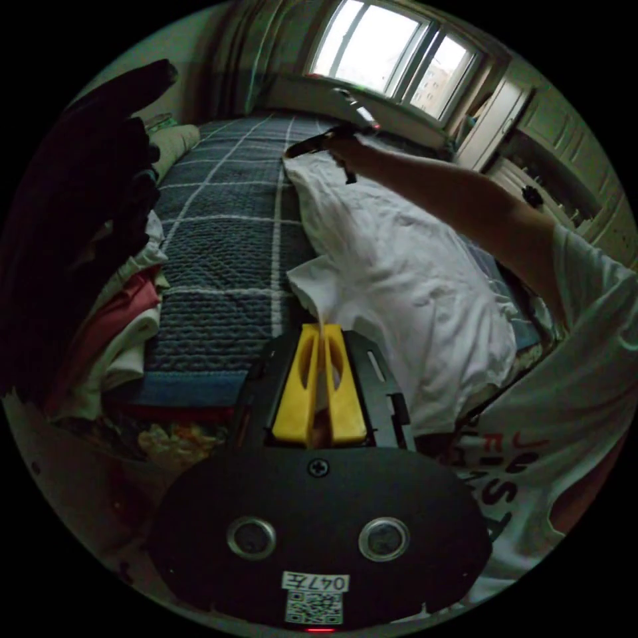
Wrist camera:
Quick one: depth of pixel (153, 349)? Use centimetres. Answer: about 18.6 cm
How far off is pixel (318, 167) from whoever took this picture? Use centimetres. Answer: about 49.1 cm
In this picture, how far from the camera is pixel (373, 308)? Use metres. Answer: about 0.298 m
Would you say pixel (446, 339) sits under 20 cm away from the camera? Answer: nope
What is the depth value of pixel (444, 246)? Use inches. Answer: about 19.7 in
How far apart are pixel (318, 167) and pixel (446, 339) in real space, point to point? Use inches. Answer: about 24.8 in
